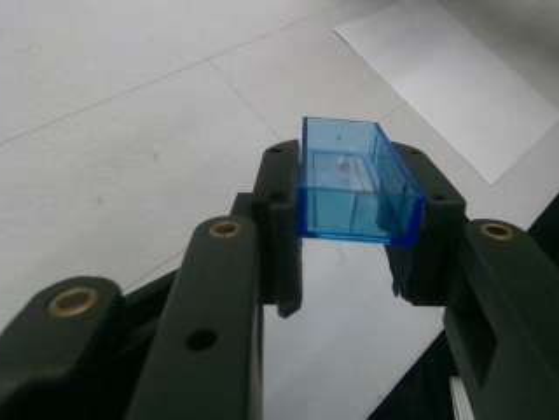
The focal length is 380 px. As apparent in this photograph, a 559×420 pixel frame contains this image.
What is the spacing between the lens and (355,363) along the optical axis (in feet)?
0.550

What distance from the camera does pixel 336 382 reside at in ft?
0.536

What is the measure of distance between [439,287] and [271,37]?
0.691ft

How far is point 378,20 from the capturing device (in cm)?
27.4

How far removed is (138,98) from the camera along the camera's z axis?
212 mm

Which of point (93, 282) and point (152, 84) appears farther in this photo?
point (152, 84)

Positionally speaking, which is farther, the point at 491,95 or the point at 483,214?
the point at 491,95

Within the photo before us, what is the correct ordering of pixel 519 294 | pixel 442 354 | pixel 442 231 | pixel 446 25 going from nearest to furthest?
pixel 519 294, pixel 442 231, pixel 442 354, pixel 446 25

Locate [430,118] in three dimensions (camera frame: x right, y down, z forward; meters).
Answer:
(0.099, -0.060, 0.241)

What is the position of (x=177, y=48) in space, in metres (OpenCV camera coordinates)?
(-0.060, -0.096, 0.232)

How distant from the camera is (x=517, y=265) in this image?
0.066m

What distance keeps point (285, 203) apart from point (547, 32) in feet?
1.158

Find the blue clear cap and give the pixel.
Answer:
(355,181)

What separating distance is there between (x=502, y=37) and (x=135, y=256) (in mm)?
316

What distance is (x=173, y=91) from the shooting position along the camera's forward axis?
21.8 cm

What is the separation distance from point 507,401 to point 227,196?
15.5 centimetres

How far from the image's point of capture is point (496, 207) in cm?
21.9

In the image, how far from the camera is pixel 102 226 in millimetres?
178
